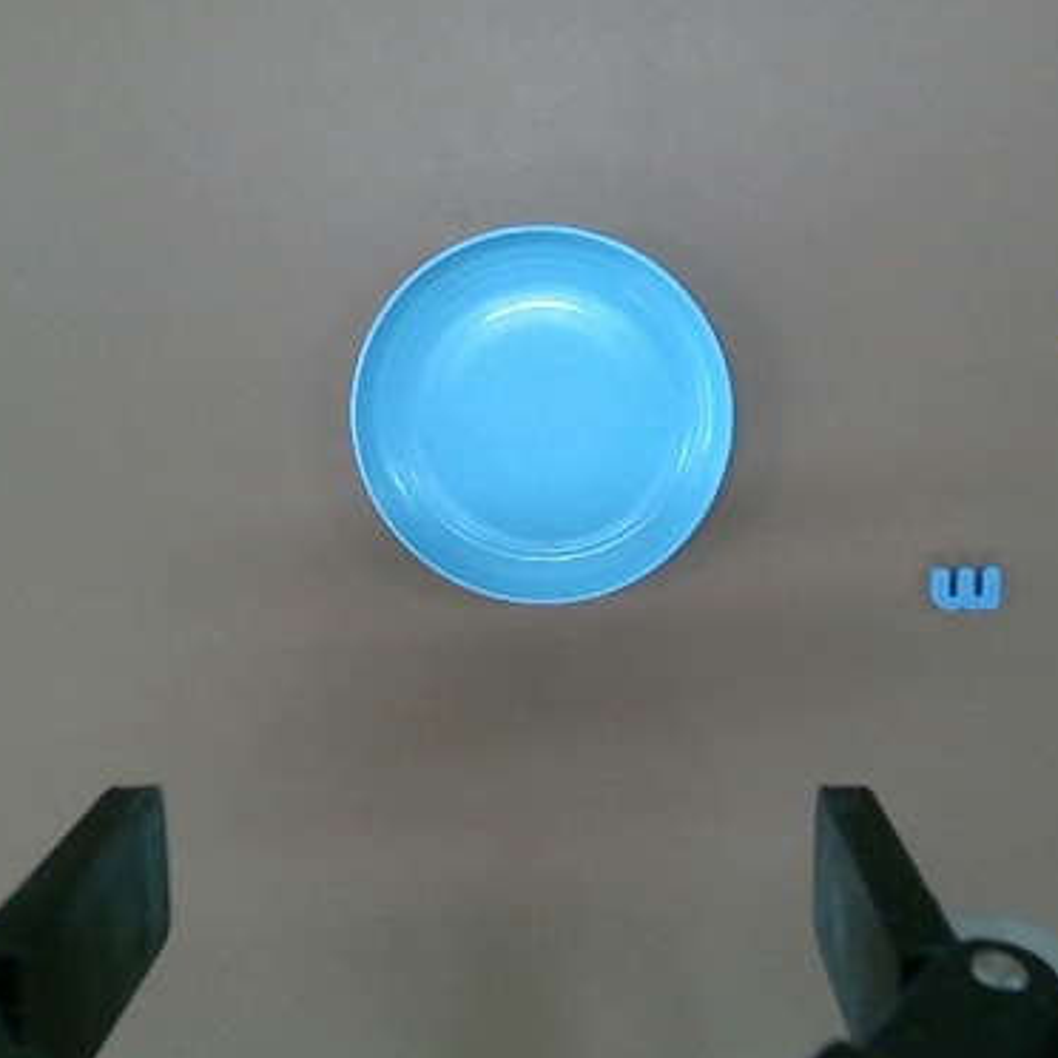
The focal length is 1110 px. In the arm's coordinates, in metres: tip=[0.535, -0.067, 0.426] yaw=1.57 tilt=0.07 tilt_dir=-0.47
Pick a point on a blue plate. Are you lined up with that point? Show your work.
Blue plate: pixel (538, 382)
Spot straight below the gripper: (570, 388)
Error right in the image ≈ -0.017 m
Error up in the image ≈ 0.003 m
Image right, in the arm's axes = (cos(yaw), sin(yaw)) = (cos(1.57), sin(1.57)) = (0.001, 1.000)
Image up, in the arm's axes = (-sin(yaw), cos(yaw)) = (-1.000, 0.001)
Move = error right × image right + error up × image up = -0.017 × (0.001, 1.000) + 0.003 × (-1.000, 0.001) = (-0.003, -0.017) m
Goal = tip + move = (0.535, -0.067) + (-0.003, -0.017) = (0.532, -0.084) m
Distance to move = √((-0.003)² + (-0.017)²) = 0.017 m
Lined up (within 0.02 m)? 0.017 < 0.02, so yes
